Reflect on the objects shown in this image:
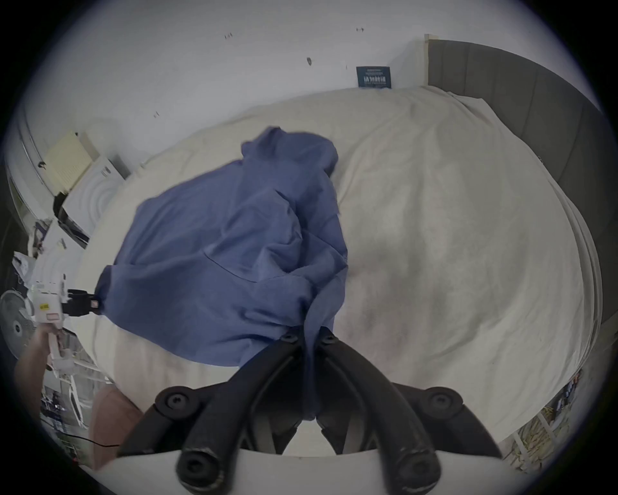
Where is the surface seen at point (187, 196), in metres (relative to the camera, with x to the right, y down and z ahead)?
(-0.254, -0.108, 0.317)

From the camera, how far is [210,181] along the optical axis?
0.318 metres

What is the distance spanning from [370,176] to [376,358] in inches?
9.00

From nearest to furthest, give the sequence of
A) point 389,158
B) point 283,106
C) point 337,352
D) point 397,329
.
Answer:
point 337,352 < point 397,329 < point 389,158 < point 283,106

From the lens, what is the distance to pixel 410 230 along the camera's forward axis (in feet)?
0.609

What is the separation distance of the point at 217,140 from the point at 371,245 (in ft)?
1.993

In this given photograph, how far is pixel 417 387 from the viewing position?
11.0 cm

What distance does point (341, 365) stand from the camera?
65 mm

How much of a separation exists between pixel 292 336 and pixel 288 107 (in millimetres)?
716

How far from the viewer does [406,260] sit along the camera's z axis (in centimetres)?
17.1

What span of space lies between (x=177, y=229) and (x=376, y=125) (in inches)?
17.53

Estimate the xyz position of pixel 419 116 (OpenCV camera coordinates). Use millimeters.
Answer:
(273, -324, 321)

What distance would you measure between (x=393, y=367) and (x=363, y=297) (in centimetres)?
7.2

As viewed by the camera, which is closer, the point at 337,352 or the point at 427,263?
the point at 337,352

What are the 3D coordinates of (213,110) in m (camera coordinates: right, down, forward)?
(-0.541, -0.777, 0.752)

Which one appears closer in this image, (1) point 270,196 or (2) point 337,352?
(2) point 337,352

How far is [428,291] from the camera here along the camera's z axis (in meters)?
0.149

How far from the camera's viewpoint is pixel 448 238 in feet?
0.544

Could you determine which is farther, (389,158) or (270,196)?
(389,158)

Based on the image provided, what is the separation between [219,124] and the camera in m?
0.663

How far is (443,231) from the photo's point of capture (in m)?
0.171

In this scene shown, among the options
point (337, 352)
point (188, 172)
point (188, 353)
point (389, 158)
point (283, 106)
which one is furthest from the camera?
point (283, 106)

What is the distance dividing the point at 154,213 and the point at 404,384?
0.513 metres
